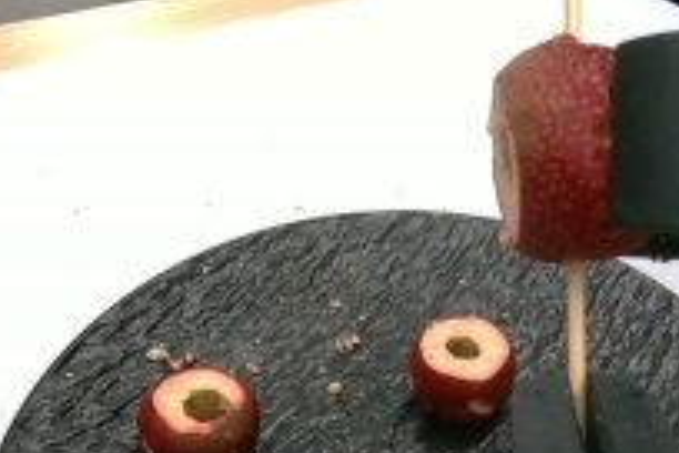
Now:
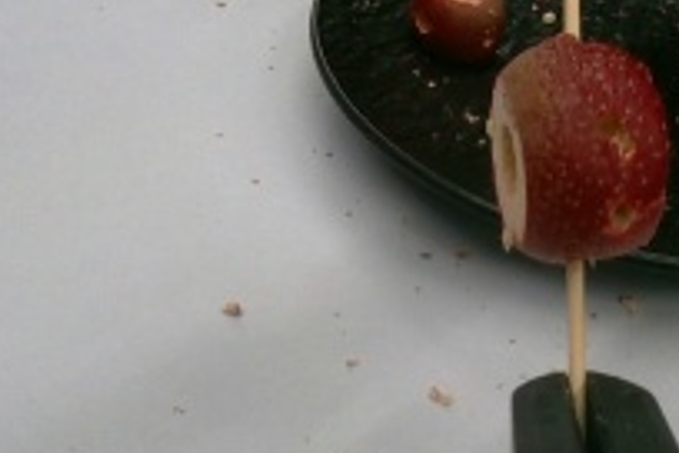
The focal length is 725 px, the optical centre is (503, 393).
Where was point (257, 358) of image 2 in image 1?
out of view
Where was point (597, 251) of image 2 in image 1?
on the gripper
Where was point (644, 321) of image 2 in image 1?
out of view
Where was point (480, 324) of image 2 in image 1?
out of view
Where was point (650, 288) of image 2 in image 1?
out of view
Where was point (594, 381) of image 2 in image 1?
on the gripper
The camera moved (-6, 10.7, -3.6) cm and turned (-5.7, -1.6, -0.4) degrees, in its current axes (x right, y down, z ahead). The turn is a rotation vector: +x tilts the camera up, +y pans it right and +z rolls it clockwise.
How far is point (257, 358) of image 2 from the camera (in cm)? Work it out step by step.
Same point in image 1: out of view, so can't triangulate
Depth by eye ≈ 16.5 cm
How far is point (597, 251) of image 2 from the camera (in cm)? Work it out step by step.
Same point in image 1: it moves with the camera, so can't triangulate
Depth by eye ≈ 8.6 cm
